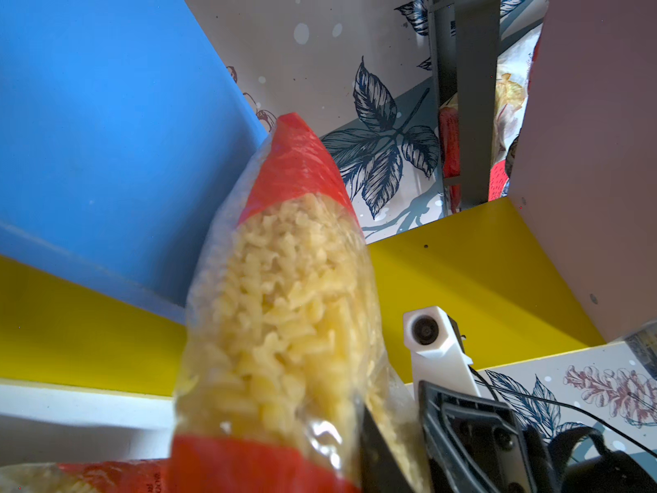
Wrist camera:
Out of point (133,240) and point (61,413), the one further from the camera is point (61,413).
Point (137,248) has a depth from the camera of 0.091 metres.
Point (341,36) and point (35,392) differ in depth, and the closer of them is point (35,392).
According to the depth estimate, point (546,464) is 0.160 metres from the camera.
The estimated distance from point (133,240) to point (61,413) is 0.163 metres.
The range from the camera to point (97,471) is 0.145 metres.
